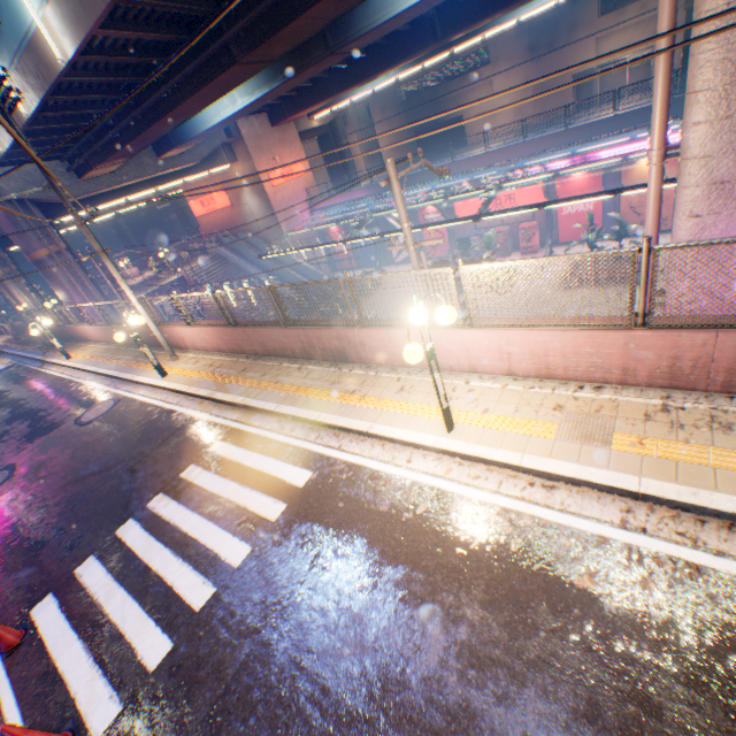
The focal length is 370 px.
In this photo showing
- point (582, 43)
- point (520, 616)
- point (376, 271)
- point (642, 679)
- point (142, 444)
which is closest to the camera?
point (642, 679)

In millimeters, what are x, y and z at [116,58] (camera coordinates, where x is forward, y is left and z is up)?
(12508, 8540, 10534)

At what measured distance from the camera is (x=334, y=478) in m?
6.46

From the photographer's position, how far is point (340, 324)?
848 centimetres

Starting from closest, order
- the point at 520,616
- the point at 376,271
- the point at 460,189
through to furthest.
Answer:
the point at 520,616 → the point at 460,189 → the point at 376,271

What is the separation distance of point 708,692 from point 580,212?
1079 inches

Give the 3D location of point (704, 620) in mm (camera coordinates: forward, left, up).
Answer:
(3455, -3158, -2370)

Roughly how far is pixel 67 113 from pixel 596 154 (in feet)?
90.2

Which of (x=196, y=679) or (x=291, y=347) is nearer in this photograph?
(x=196, y=679)

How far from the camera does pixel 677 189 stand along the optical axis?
17.9 ft

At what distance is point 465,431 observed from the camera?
6.11 meters

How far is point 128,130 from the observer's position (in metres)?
17.3

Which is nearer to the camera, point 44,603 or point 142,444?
point 44,603

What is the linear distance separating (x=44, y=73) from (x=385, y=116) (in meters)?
43.3

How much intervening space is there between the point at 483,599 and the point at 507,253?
1085 inches

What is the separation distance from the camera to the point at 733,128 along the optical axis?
4.73 meters

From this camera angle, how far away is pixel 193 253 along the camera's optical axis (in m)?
36.3

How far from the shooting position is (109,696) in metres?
4.61

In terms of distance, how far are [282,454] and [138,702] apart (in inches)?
154

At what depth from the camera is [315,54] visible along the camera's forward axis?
52.8 ft

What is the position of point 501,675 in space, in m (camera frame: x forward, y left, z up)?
(3.59, -1.31, -3.00)

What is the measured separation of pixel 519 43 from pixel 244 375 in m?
45.5

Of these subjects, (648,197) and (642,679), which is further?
(648,197)
